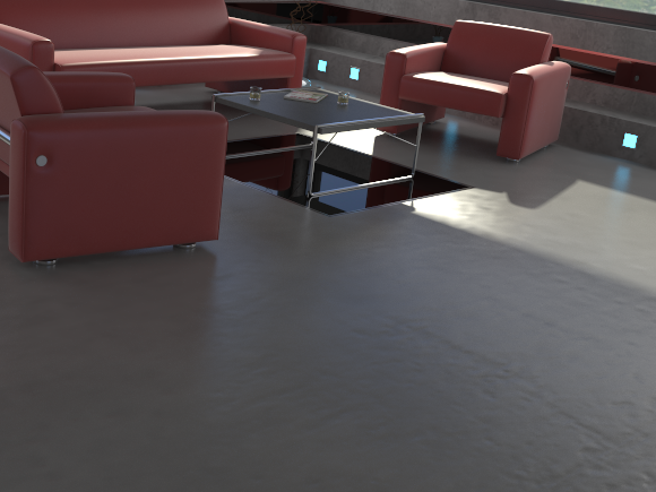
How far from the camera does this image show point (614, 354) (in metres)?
4.29

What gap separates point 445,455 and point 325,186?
10.5ft

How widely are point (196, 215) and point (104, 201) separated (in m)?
0.50

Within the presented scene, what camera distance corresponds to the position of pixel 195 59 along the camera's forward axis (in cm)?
731

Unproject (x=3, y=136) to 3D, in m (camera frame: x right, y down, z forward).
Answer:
(-1.49, -0.50, 4.50)

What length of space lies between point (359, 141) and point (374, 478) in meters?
4.76

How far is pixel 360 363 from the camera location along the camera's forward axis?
389cm

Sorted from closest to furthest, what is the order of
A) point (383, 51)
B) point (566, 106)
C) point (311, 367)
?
point (311, 367) < point (566, 106) < point (383, 51)

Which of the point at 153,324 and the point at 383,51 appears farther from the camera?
the point at 383,51

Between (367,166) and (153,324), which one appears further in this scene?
(367,166)

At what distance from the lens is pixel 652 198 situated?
697 cm

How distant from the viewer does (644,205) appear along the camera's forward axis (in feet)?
22.2

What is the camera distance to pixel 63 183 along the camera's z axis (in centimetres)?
431

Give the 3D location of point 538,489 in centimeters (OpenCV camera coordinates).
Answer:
(65, 75, 319)

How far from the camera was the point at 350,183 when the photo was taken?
21.1ft

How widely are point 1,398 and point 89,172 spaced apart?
138 centimetres

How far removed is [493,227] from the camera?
586 centimetres

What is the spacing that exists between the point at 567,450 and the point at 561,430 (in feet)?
0.47

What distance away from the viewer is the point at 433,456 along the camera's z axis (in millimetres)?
3289

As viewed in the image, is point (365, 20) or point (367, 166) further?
point (365, 20)

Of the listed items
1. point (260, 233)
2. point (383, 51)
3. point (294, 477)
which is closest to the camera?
point (294, 477)

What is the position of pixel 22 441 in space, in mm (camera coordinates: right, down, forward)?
(-941, 603, 3033)

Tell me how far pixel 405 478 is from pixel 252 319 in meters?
1.23
